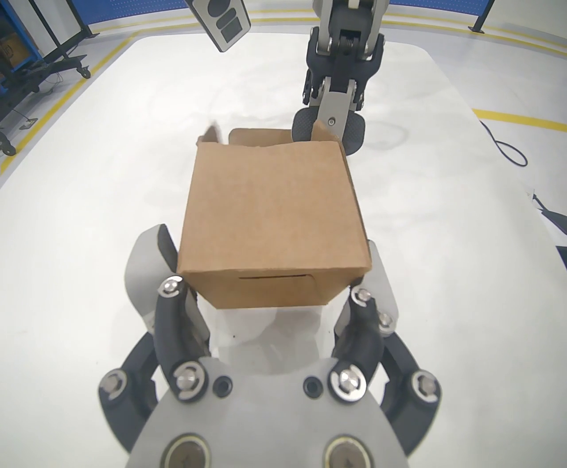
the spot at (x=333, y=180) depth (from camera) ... 0.108 metres
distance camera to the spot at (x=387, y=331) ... 0.082 metres
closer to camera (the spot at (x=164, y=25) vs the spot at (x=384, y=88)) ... The spot at (x=384, y=88)
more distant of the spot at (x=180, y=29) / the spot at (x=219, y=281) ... The spot at (x=180, y=29)
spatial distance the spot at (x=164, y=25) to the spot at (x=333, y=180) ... 3.455 metres
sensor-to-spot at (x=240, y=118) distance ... 0.266 metres
